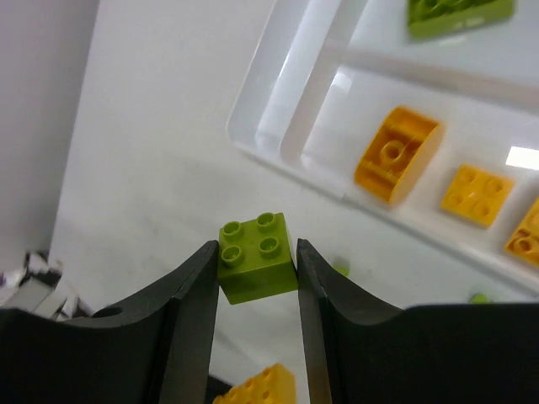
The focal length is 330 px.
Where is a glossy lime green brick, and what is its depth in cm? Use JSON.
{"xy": [255, 269], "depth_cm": 13.0}
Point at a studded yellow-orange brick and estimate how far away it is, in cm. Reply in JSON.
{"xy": [476, 195], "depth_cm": 20.6}
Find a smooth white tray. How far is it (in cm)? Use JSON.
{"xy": [338, 62], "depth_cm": 28.3}
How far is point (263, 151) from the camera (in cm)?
33.1
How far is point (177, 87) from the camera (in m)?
0.418
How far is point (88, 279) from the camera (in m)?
0.508
